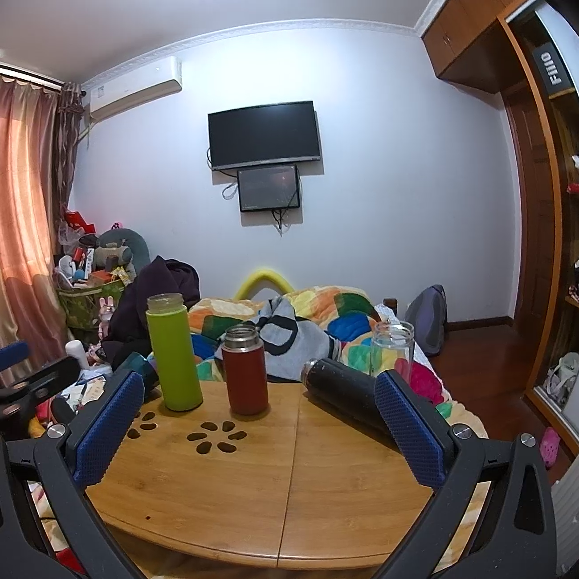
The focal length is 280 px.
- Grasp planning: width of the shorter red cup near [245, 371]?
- Approximately 60 millimetres
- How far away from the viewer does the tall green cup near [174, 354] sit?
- Approximately 386 millimetres
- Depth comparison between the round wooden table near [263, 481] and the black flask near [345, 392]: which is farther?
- The black flask
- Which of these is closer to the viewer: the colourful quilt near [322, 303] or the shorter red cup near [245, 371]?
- The shorter red cup
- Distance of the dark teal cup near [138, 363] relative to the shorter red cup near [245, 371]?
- Approximately 191 millimetres
